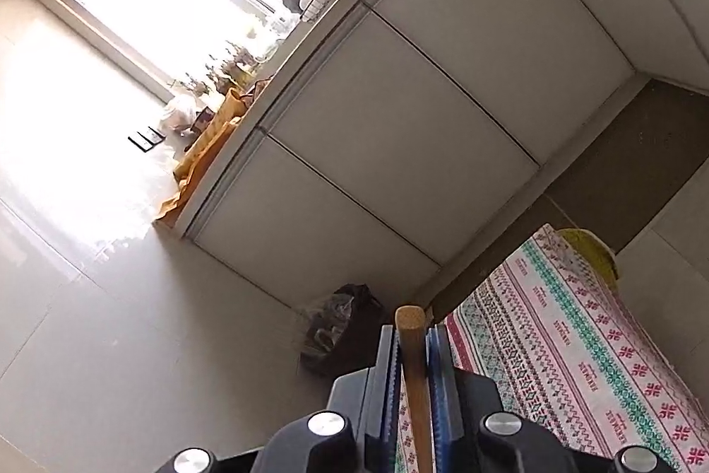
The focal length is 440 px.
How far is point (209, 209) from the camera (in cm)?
108.2
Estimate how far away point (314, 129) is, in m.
1.026
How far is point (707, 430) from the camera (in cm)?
28.6
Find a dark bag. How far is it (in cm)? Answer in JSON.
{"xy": [346, 331], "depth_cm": 100.4}
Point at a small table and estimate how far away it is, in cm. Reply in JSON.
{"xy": [598, 372], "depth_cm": 39.6}
